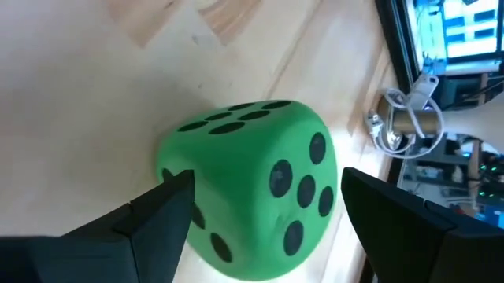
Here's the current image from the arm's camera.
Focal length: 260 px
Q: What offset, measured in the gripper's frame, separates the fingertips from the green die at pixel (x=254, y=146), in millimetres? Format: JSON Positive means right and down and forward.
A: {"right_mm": -9, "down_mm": -15, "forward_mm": 6}
